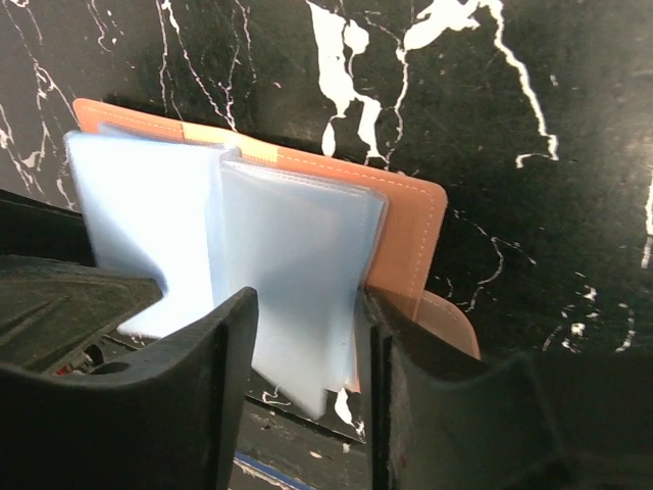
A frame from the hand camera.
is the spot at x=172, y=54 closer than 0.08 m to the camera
No
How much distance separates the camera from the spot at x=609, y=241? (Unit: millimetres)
That's 109 mm.
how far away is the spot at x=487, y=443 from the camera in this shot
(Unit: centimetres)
4.0 cm or so.
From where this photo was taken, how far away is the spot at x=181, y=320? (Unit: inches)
Looks like 7.4 in.
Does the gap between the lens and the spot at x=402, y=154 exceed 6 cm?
Yes
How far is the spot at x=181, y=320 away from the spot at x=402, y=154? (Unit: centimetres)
About 12.8 cm apart.
